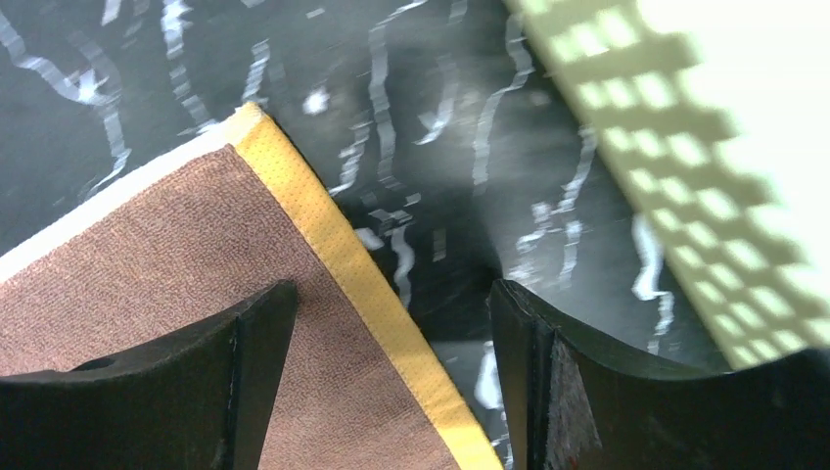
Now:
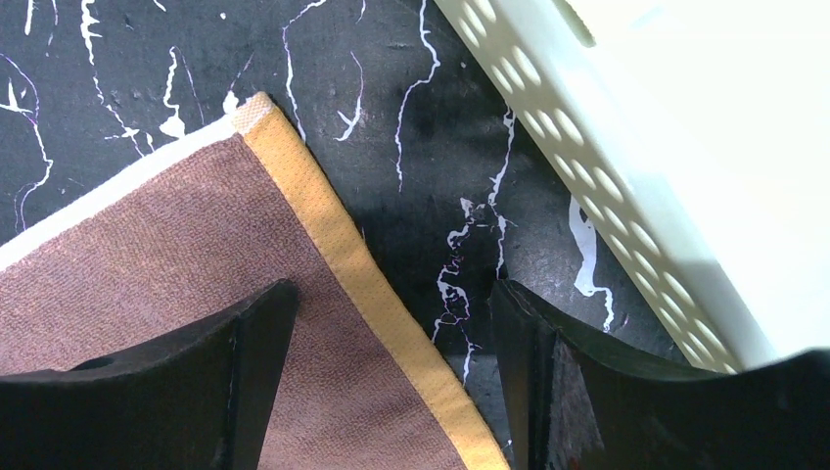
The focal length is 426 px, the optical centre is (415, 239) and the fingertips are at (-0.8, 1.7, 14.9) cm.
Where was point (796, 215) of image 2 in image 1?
out of view
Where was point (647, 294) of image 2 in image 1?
[703, 300]
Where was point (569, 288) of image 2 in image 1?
[624, 292]
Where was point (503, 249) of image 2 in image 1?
[576, 253]
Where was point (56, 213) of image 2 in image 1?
[41, 232]
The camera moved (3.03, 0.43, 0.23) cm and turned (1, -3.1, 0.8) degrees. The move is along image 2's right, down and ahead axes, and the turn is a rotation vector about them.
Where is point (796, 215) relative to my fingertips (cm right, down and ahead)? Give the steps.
Same point in image 1: out of view, so can't triangulate
Depth by eye ≈ 13.6 cm
Right of the camera = (x - centre x) × depth / focal length = (796 - 415) × 13.6 / 426 = 12.2 cm
Down from the camera = (y - centre y) × depth / focal length = (215 - 239) × 13.6 / 426 = -0.8 cm
From the fingertips = (right, down, depth) - fingertips = (12.2, -0.8, 13.6) - (-0.8, 1.7, 14.9) = (13.0, -2.5, -1.3) cm
Between the fingers? no
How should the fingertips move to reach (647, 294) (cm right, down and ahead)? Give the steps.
Same point in image 1: (703, 300)
Lens distortion: small
Corrected for the turn = (703, 300) rotated by (-1, 3.1, -0.8) degrees = (740, 306)
Parallax in x = 740 - 647 = 93 px
Pixels from centre = 740 - 415 = 325 px
Depth = (focal length × move right - pixels from centre × move ahead) / parallax = (426 × 3.03 - 325 × 0.23) / 93 = (1290.78 - 74.75) / 93 = 1216.03 / 93 = 13.1 cm
Right of the camera = (x - centre x) × depth / focal length = (647 - 415) × 13.1 / 426 = 7.1 cm
Down from the camera = (y - centre y) × depth / focal length = (294 - 239) × 13.1 / 426 = 1.7 cm
From the fingertips = (right, down, depth) - fingertips = (7.1, 1.7, 13.1) - (-0.8, 1.7, 14.9) = (7.9, 0.0, -1.8) cm
Between the fingers? no
